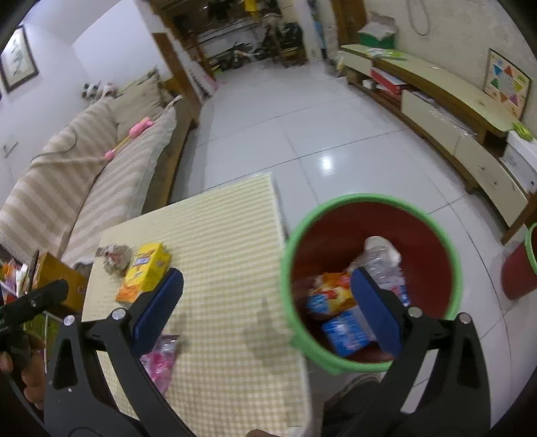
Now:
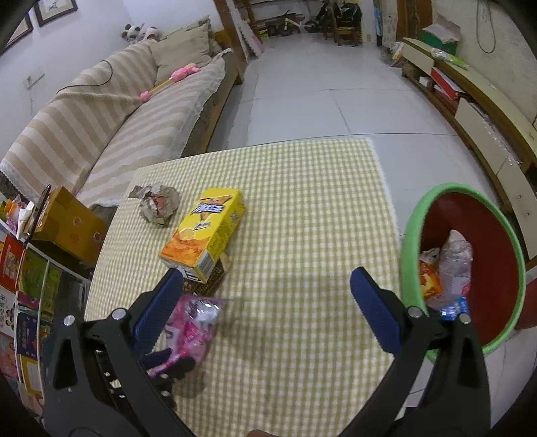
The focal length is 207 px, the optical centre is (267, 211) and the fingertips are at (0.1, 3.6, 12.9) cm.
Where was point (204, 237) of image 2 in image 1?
[139, 282]
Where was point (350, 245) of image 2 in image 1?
[247, 274]
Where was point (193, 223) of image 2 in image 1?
[133, 273]
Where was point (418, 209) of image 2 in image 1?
[290, 238]
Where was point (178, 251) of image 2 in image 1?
[126, 294]
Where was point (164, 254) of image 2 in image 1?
[118, 298]
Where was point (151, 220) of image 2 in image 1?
[112, 272]
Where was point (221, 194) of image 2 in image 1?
[149, 248]
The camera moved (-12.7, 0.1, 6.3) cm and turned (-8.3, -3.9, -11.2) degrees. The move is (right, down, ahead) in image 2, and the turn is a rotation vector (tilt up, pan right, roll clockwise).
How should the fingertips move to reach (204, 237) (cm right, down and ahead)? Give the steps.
Match in image 1: (139, 282)
Lens distortion: too large to triangulate
Depth ≈ 22.3 cm
Right of the camera ≈ -7.0 cm
Down from the camera ≈ 2.9 cm
Offset = (right, down, depth) − fingertips = (-7.0, 2.9, 22.3) − (0.1, 3.6, 12.9) = (-7.1, -0.7, 9.4) cm
Between the fingers? no
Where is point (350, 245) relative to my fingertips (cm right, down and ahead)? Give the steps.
Match in image 1: (247, 274)
Lens distortion: too large to triangulate
Depth ≈ 23.7 cm
Right of the camera ≈ 10.3 cm
Down from the camera ≈ 4.3 cm
Offset = (right, down, depth) − fingertips = (10.3, 4.3, 23.7) − (0.1, 3.6, 12.9) = (10.2, 0.7, 10.8) cm
Between the fingers? no
